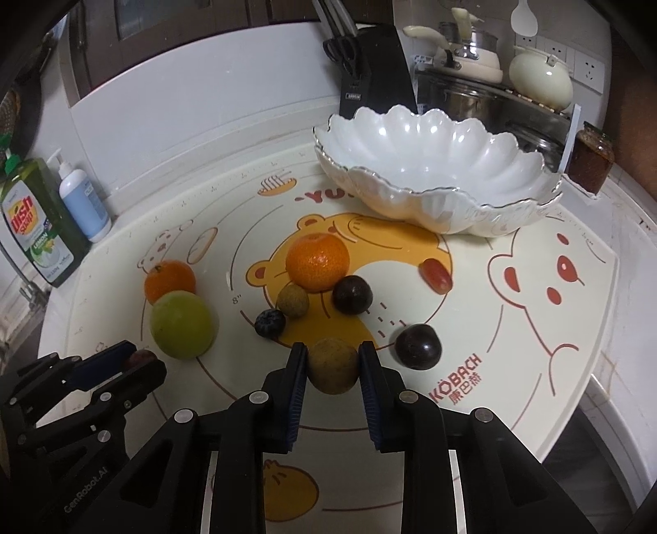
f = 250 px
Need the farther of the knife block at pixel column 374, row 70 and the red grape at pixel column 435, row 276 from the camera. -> the knife block
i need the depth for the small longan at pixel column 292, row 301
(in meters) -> 0.169 m
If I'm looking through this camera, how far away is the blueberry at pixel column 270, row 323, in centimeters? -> 16.2 cm
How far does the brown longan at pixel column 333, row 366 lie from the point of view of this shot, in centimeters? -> 10.8 cm
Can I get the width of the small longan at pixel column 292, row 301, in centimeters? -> 2.3 cm
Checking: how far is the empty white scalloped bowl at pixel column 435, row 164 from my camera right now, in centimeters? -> 30.5 cm
